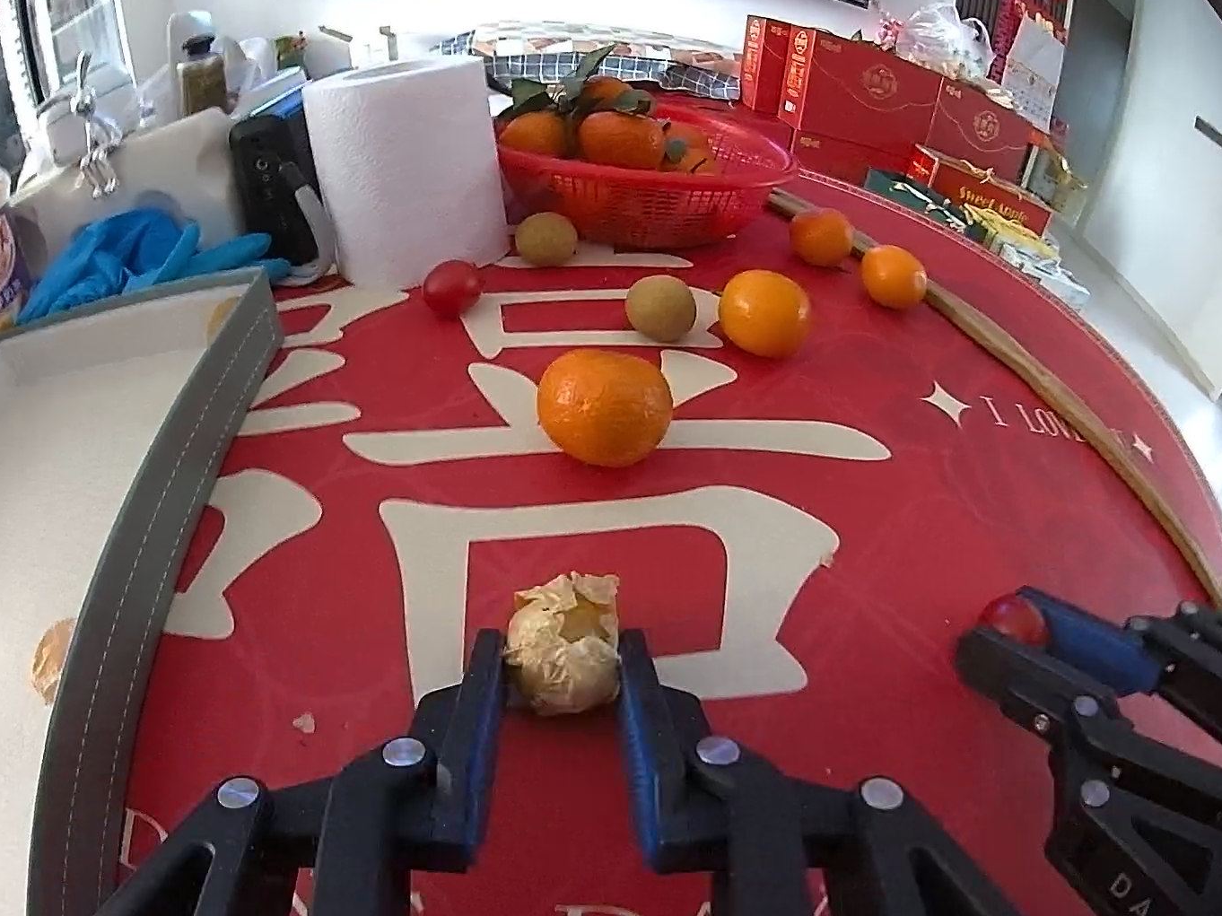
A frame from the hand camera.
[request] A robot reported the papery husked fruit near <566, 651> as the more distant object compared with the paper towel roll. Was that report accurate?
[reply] no
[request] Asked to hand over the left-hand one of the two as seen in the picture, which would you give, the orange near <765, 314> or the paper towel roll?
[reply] the paper towel roll
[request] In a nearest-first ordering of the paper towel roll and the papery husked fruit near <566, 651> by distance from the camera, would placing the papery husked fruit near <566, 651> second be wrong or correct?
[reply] wrong
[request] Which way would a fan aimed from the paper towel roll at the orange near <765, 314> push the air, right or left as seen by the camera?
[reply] right
